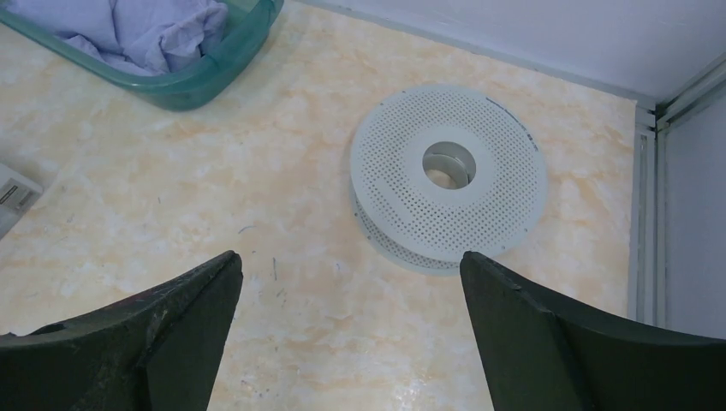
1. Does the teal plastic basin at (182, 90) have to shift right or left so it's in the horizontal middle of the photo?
Right.
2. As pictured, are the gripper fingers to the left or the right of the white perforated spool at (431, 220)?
Left.
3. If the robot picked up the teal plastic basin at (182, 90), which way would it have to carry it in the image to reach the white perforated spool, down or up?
Down.
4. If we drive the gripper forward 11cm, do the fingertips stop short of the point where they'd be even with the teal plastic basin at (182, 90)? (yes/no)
Yes.
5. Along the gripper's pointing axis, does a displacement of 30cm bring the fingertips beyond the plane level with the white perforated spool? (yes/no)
Yes.
